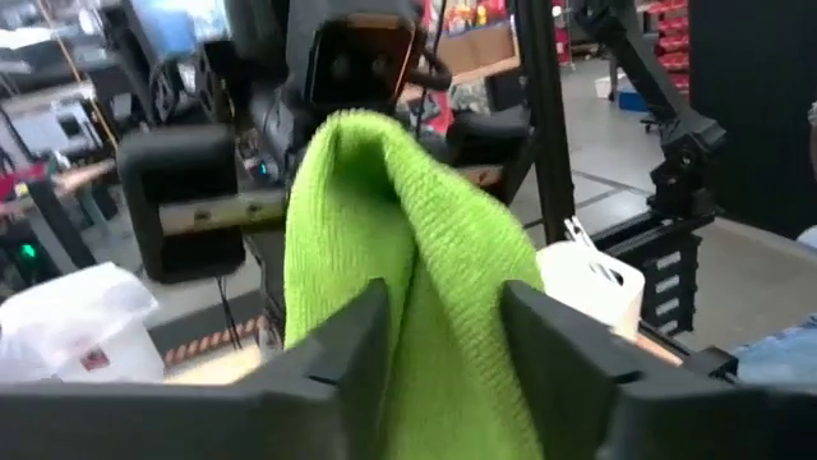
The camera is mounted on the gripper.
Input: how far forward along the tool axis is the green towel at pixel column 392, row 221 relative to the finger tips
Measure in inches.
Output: 0.4in
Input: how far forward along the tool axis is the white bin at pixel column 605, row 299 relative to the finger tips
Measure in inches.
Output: 13.5in
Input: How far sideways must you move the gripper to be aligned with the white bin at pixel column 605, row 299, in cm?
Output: right: 22.1cm
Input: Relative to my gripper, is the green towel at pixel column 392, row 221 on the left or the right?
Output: left
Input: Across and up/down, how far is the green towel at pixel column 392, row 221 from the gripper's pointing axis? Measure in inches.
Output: left: 0.6in, up: 0.8in
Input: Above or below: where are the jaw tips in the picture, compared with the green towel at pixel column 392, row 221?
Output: below
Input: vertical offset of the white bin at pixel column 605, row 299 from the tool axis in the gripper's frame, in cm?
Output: down: 18.6cm
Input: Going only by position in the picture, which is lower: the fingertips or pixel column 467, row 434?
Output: pixel column 467, row 434
